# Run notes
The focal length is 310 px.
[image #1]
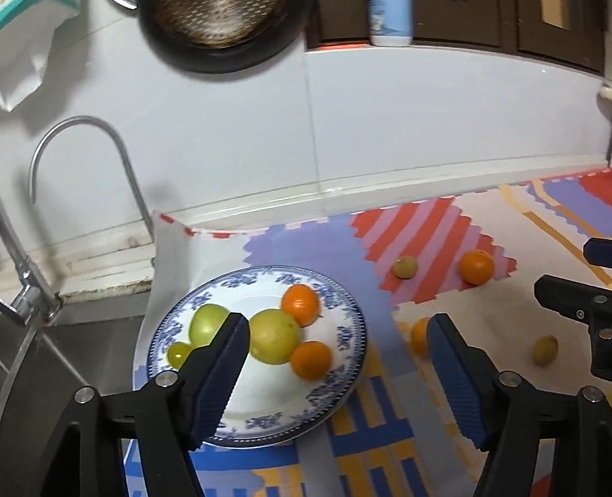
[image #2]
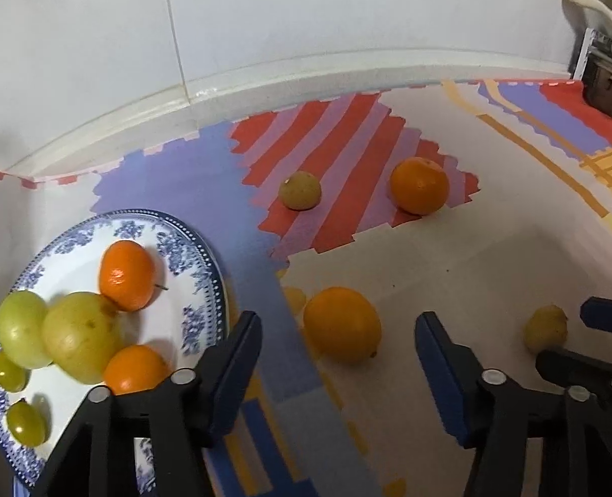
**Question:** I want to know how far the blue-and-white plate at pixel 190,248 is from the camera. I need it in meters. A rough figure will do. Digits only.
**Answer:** 0.19

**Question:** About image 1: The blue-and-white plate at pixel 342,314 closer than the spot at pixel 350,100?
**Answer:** yep

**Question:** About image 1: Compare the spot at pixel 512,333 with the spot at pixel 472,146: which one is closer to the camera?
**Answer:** spot at pixel 512,333

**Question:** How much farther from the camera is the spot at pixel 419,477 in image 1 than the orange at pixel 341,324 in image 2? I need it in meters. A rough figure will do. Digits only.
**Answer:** 0.03

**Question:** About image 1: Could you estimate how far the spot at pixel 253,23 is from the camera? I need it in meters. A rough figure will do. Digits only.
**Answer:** 0.28

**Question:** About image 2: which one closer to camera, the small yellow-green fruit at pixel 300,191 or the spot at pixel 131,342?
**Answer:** spot at pixel 131,342

